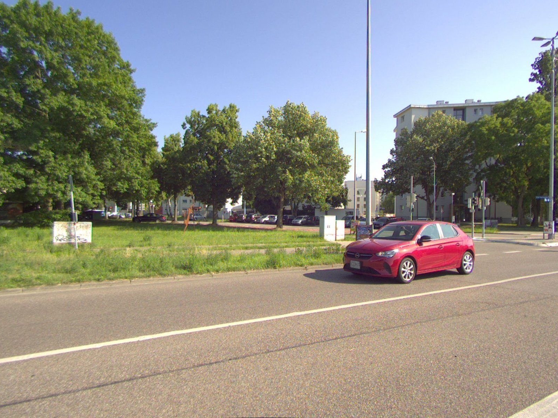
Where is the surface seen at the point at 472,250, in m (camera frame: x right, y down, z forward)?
(5.41, 1.13, 9.80)

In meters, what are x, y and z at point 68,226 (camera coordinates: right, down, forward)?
(-9.20, 0.75, 14.68)

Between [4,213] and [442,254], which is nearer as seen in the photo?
[442,254]

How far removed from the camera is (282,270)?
9.56 m

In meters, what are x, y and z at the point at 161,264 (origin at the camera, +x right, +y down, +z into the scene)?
(-2.98, 1.35, 8.60)

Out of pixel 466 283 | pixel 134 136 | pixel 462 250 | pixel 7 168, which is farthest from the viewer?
pixel 134 136

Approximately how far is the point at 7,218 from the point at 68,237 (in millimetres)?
32585

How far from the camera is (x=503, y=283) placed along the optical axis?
7996 mm

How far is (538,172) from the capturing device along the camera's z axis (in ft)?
154

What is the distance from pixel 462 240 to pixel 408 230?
1526 millimetres

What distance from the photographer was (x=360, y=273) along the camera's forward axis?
30.2 feet

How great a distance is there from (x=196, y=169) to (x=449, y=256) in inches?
1256

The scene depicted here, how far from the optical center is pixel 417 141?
177 ft

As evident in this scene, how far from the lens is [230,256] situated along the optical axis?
10.9 metres

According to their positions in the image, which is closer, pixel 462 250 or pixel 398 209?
pixel 462 250

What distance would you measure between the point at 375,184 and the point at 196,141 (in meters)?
33.4

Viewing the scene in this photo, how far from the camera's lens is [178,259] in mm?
9483

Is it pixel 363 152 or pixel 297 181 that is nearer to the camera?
pixel 363 152

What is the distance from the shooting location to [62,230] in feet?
47.8

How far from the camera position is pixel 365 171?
13379mm

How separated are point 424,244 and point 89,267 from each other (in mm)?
8149

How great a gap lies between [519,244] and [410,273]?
13.9 metres

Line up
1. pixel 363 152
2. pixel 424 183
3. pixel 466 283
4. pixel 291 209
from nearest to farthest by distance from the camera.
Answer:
1. pixel 466 283
2. pixel 363 152
3. pixel 424 183
4. pixel 291 209
